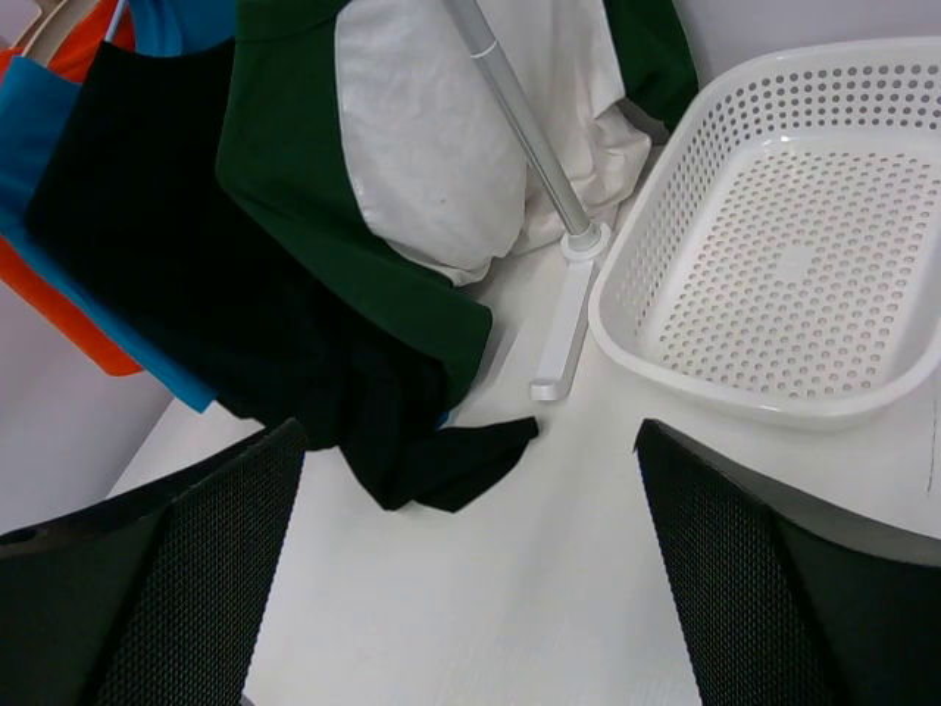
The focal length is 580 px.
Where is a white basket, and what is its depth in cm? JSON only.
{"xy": [769, 287], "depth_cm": 49.8}
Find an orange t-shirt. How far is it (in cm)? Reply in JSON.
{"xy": [74, 58], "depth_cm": 51.8}
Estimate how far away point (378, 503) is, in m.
0.543
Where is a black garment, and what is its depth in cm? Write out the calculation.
Position in the image: (128, 209)
Edges: (87, 81), (419, 500)
Size in pixels = √((419 − 87)² + (500 − 81)²) = 535 px
Actual size ≈ 42.3 cm
Distance from the camera = focal length × actual size ÷ size in pixels = 580 × 42.3 ÷ 535 = 45.9 cm
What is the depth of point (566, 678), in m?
0.416
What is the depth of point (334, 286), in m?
0.489
